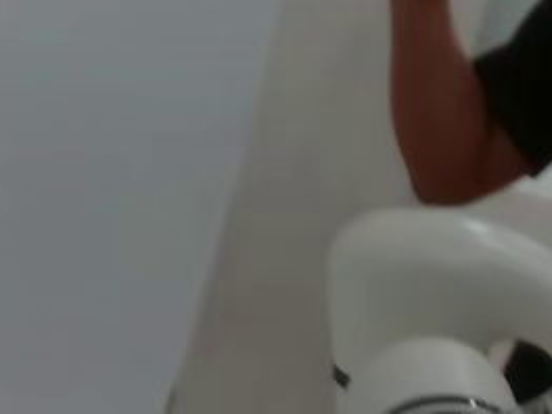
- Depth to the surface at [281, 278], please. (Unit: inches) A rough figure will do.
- 42 in, roughly.
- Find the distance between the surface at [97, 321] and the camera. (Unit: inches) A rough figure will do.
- 30 in, roughly.
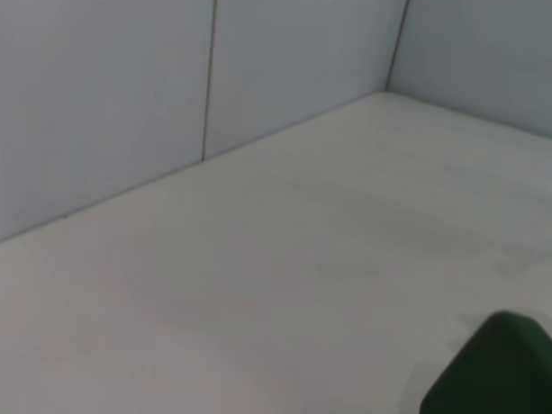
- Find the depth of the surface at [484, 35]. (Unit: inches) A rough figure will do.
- I'd say 27 in.
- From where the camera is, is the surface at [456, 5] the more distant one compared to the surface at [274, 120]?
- Yes
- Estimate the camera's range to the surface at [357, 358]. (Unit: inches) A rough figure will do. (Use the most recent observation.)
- Maybe 12 in.
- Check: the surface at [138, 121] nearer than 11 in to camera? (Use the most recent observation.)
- No
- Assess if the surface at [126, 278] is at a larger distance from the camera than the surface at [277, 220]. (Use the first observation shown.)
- No
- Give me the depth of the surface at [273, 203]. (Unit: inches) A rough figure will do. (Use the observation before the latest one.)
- Estimated at 43 in.
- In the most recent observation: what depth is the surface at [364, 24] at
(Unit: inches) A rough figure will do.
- Looks like 26 in.
